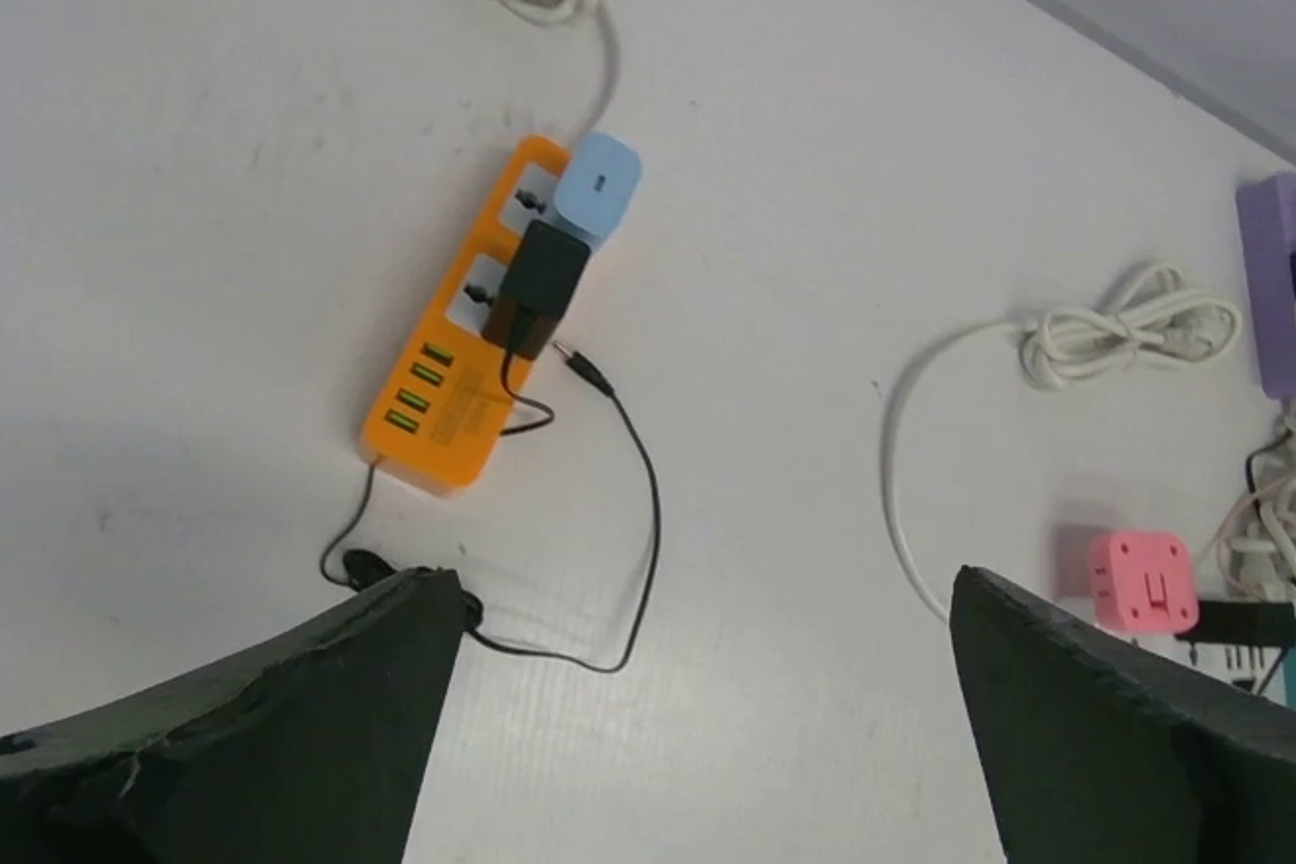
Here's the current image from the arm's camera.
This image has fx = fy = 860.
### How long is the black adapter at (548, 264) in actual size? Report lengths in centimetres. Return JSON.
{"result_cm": 4.9}

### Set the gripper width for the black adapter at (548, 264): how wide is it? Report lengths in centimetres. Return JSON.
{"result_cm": 2.5}

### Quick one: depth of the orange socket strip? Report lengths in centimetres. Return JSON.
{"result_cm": 34.4}

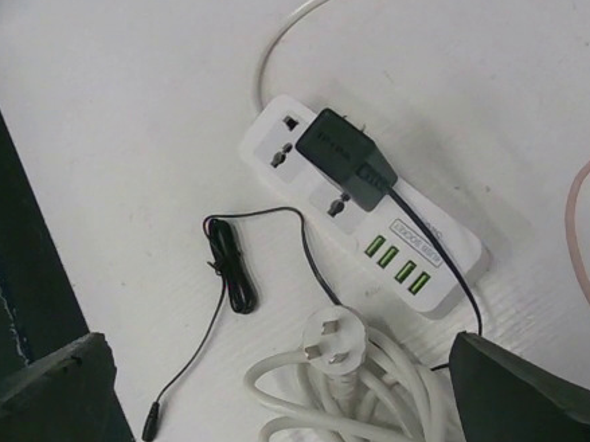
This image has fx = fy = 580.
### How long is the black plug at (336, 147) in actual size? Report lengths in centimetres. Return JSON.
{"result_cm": 5.0}

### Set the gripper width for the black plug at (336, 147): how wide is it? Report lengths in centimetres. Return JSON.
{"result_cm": 2.6}

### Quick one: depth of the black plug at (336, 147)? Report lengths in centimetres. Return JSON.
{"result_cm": 27.3}

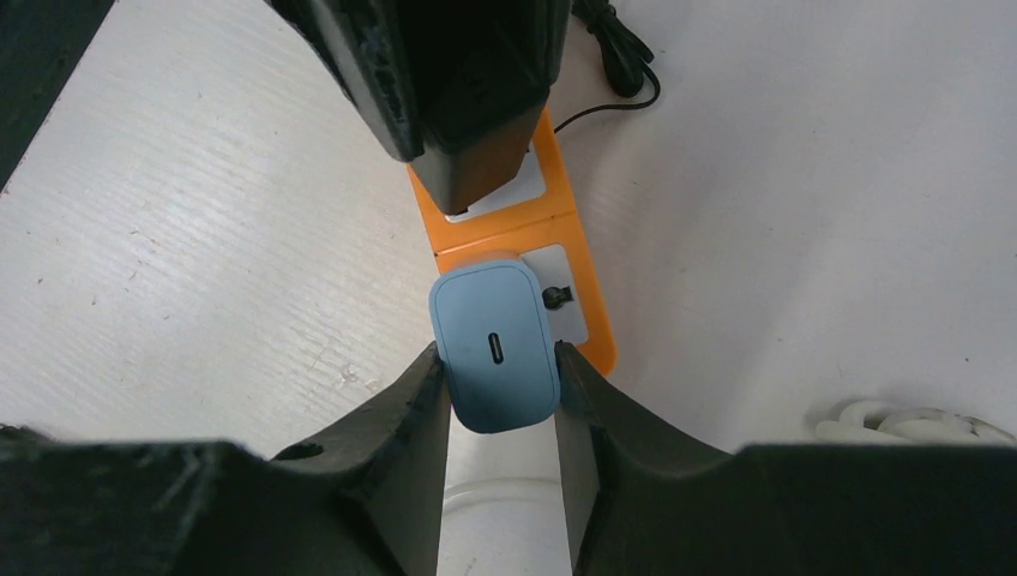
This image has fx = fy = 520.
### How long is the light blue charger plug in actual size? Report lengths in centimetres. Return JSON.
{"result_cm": 4.1}

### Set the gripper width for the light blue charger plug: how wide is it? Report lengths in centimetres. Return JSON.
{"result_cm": 2.7}

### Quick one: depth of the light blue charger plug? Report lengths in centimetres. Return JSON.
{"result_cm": 12.6}

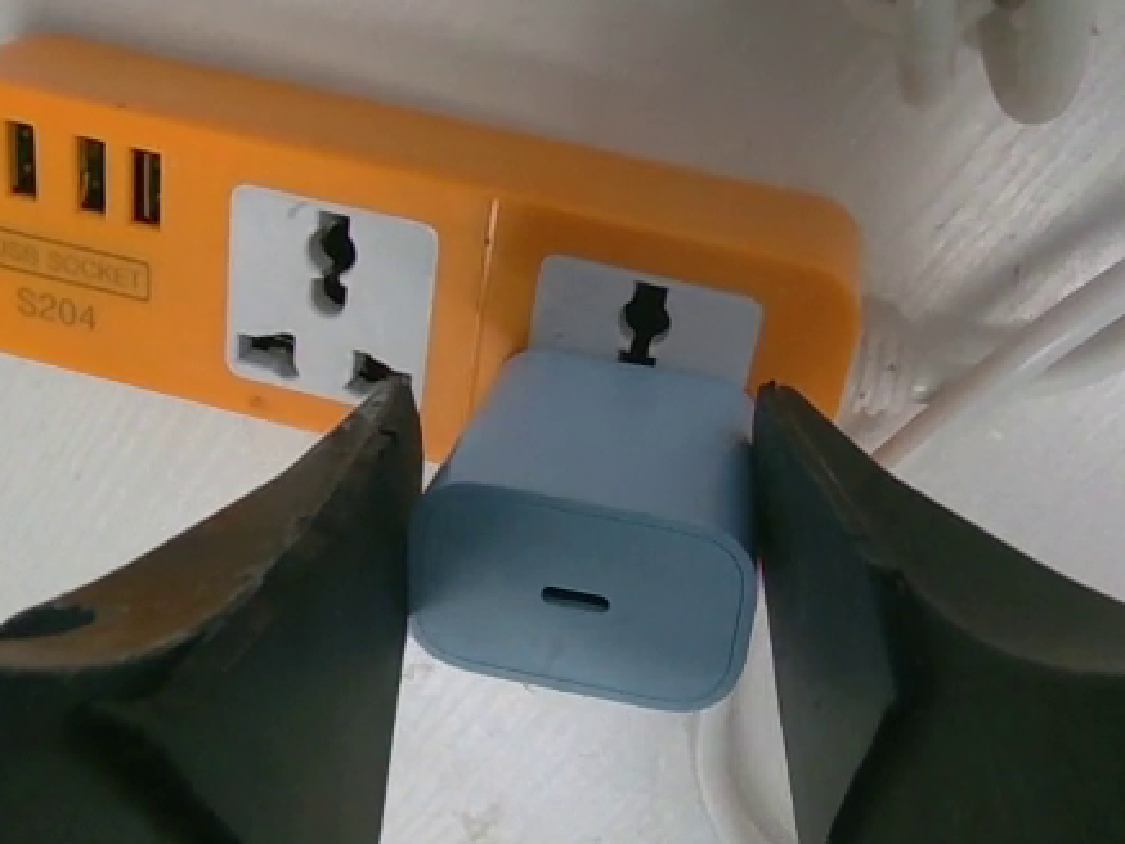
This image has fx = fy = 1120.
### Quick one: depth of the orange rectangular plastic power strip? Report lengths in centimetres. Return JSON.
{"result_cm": 17.3}

